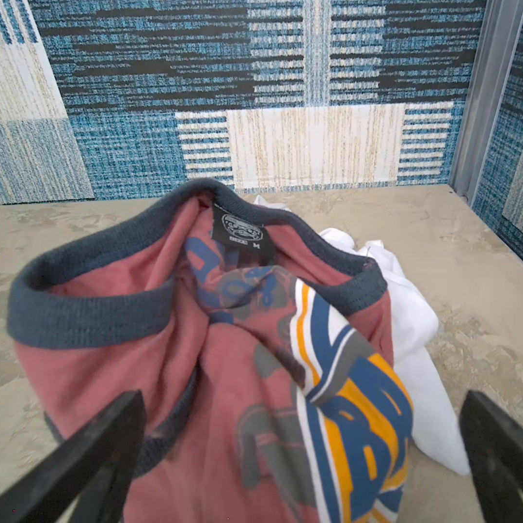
The white garment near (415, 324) and the cloth near (250, 348), which one is more close to the robot fingers? The cloth is nearest.
What is the fingertip distance to the black label? 10.6 cm in a straight line.
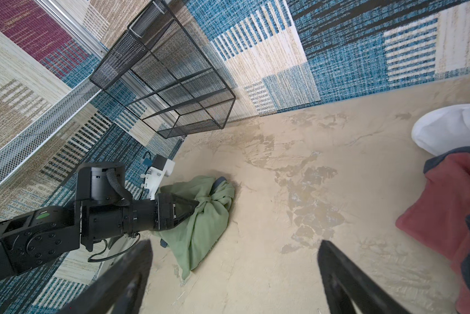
What is the fingertip distance to the cloth near (190, 240)? 33.4 cm in a straight line.
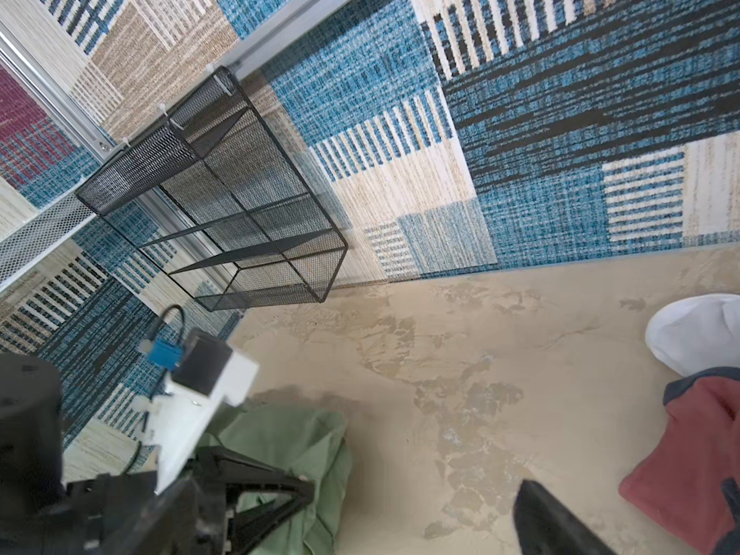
What is the fingertip distance to the cloth near (736, 439)? 24.9 cm in a straight line.
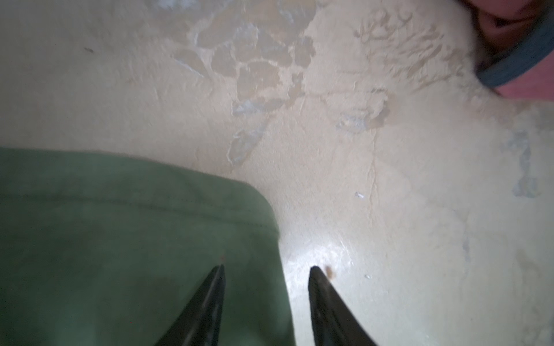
What is the fingertip distance to the cloth near (118, 231)? 7.9 cm in a straight line.
